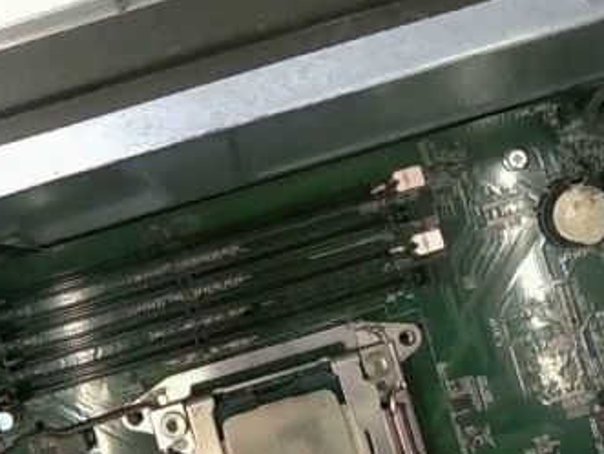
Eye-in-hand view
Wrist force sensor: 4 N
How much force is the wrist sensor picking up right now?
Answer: The wrist sensor reads 4 N.
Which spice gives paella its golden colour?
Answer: Saffron
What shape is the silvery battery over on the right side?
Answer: It's round, like a coin.
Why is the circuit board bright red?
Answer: The circuit board is actually green, not red.
Depth reading at the spot at (104, 423)?
Answer: 23.5cm
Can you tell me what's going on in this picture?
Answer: It's a close-up look inside a computer, showing part of a motherboard with memory slots, a processor in its socket and a metal case edge running across the top.
